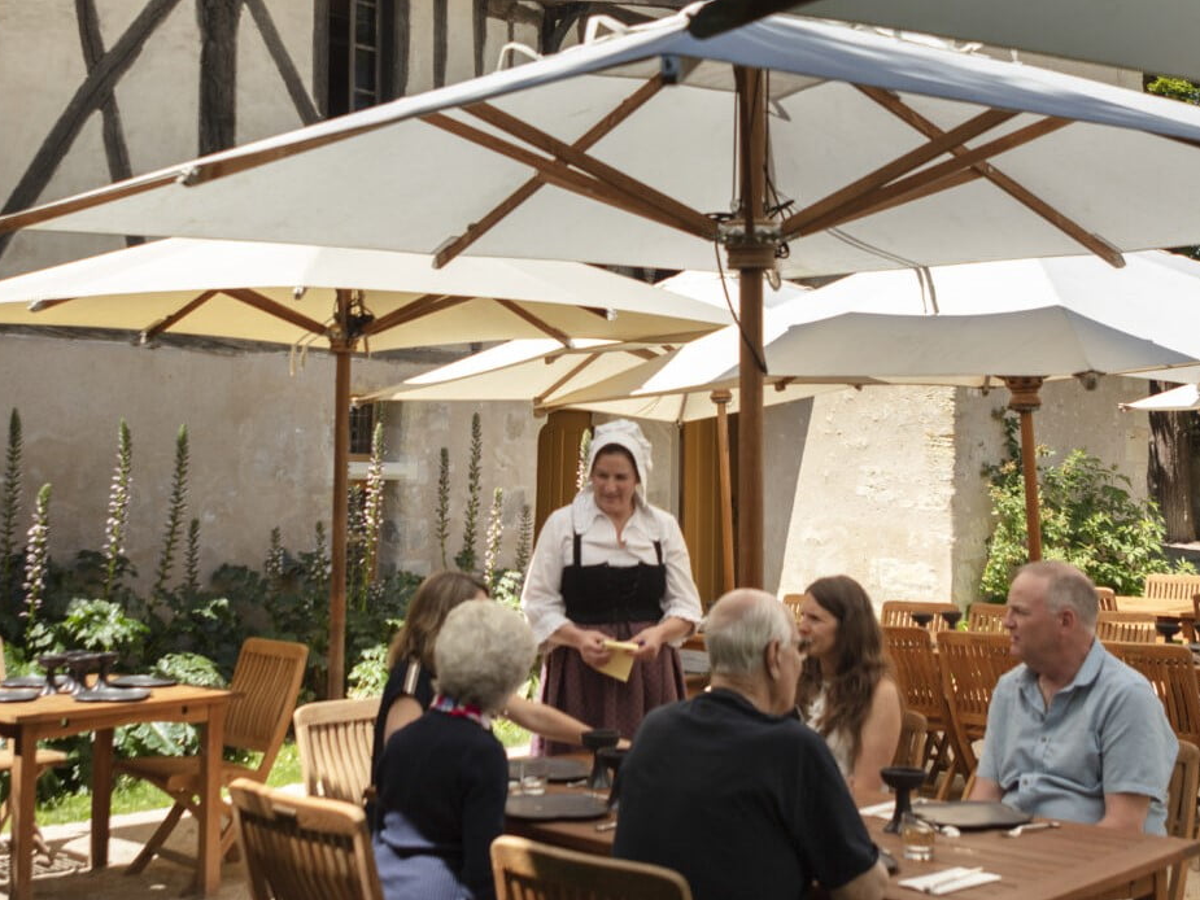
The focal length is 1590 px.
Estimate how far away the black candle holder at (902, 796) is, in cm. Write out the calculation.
Endpoints: (896, 765), (901, 833)
Actual size ≈ 15.7 cm
Apparent size = √((901 − 896)² + (833 − 765)²) = 68 px
Depth = focal length × actual size / apparent size = 1590 × 15.7 / 68 = 367.1 cm
